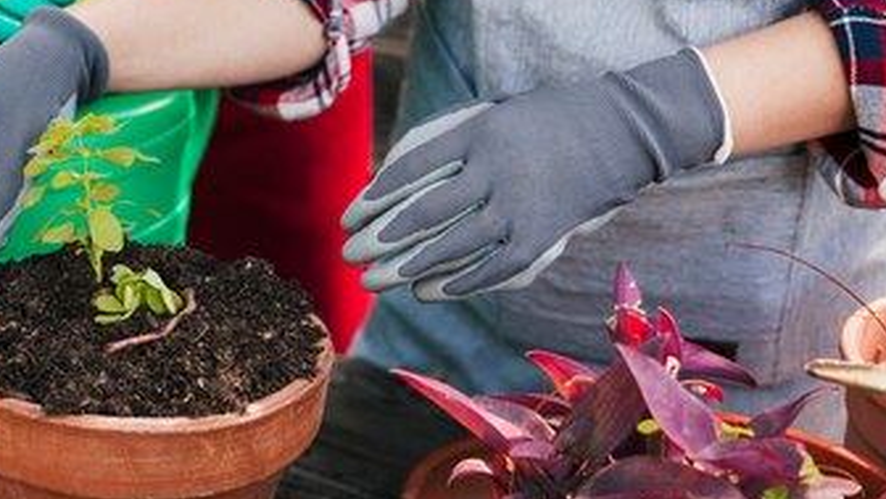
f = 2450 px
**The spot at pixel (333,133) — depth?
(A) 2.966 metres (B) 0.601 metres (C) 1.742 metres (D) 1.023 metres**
C

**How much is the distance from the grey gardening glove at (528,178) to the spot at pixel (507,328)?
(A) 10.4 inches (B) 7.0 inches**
A

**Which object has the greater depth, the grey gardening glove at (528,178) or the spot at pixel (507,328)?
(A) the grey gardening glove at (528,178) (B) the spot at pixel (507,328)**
B

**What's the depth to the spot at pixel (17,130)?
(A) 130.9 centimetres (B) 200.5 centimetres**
A

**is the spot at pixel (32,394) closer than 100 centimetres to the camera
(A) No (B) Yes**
A

